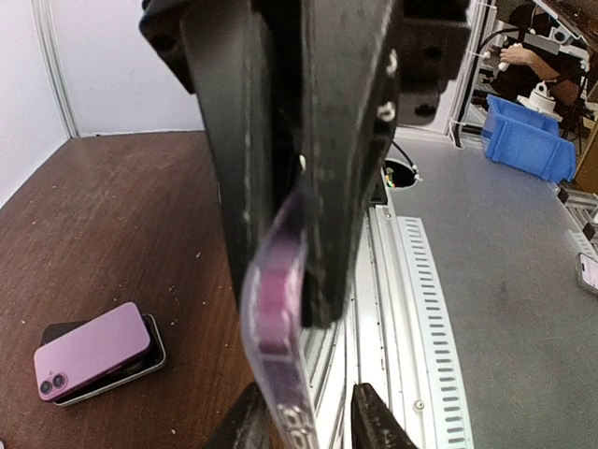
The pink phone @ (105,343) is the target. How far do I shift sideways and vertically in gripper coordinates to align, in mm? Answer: left by 212 / down by 126
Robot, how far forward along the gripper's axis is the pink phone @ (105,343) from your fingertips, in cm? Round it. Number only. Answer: 13
